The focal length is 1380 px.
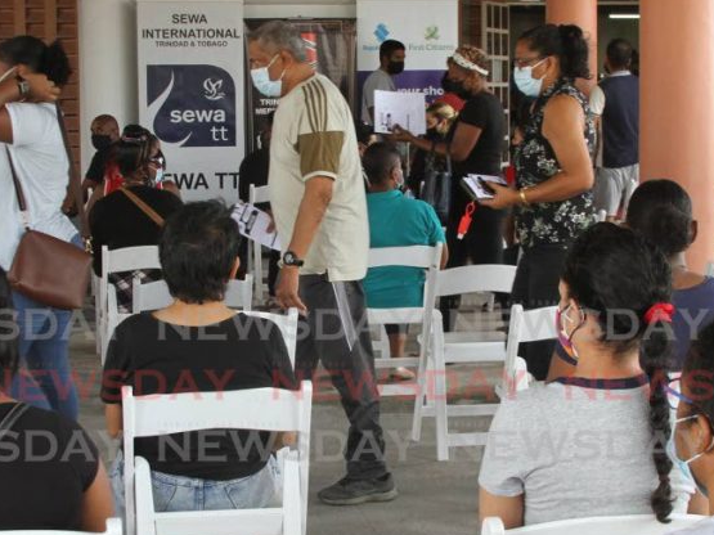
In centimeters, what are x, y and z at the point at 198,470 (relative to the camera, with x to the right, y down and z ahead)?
(-41, 52, 352)

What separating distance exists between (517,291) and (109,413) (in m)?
1.75

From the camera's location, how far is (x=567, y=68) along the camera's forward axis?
4.69 meters

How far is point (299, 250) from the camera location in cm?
457

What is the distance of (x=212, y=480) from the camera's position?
11.6 ft

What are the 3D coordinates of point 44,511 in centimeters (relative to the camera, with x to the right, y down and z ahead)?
(-57, 44, 249)

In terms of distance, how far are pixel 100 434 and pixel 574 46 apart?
263cm

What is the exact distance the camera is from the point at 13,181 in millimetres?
4450

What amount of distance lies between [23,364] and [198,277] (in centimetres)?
106

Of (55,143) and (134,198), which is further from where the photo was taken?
(134,198)

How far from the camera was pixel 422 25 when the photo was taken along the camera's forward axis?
39.4 ft

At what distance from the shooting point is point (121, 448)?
13.2 ft

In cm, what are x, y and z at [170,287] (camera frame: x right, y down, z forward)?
(-49, 5, 362)

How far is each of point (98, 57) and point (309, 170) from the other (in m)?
7.45

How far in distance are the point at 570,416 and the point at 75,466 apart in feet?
2.97

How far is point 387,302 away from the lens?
6087 mm

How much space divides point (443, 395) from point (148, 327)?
83.1 inches

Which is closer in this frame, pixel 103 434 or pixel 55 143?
pixel 55 143

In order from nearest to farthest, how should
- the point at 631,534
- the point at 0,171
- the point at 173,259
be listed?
the point at 631,534, the point at 173,259, the point at 0,171

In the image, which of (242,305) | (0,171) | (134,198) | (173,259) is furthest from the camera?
(134,198)

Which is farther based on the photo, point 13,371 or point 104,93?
point 104,93

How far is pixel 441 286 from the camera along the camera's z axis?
5.60 metres

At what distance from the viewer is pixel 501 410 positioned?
2452mm
